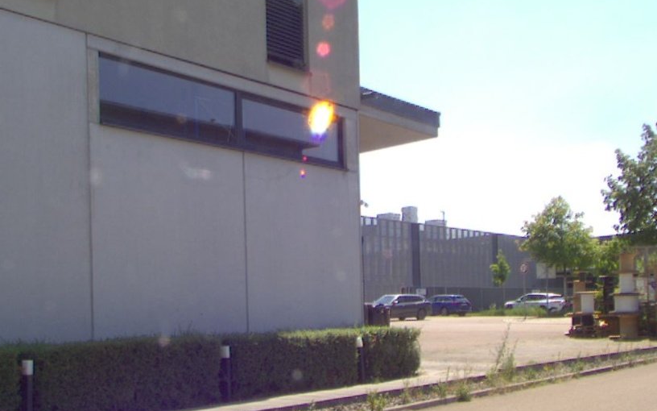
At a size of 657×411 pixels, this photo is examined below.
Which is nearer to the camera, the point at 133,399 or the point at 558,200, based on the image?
the point at 133,399

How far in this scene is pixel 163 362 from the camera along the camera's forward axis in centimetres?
953

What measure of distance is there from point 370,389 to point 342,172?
5209mm

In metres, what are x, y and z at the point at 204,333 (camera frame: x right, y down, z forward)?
(-1.64, 1.61, 10.22)

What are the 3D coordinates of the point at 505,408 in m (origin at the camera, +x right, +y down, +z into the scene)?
(2.46, 2.72, 10.97)

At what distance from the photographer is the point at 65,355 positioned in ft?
27.7

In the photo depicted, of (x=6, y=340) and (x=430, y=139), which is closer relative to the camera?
(x=6, y=340)

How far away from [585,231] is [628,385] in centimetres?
3615

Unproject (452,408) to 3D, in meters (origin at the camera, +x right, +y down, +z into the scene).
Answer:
(1.73, 2.73, 10.98)

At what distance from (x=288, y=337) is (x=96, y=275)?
287 centimetres

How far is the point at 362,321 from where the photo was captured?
48.2ft

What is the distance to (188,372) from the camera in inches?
386

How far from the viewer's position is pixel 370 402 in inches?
417

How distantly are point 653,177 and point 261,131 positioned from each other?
1036 inches

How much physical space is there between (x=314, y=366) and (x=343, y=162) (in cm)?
439

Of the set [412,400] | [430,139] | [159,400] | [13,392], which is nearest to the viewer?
[13,392]

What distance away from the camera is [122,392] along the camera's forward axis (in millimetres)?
9004

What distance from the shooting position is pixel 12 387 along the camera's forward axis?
7.97 m

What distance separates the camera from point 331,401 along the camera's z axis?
10.4 meters

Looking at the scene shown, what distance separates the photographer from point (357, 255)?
48.5ft

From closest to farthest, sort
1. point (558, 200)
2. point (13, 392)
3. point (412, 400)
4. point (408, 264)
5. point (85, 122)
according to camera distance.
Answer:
point (13, 392)
point (85, 122)
point (412, 400)
point (558, 200)
point (408, 264)

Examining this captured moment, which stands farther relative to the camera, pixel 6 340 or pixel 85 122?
pixel 85 122

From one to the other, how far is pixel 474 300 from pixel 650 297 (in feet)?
122
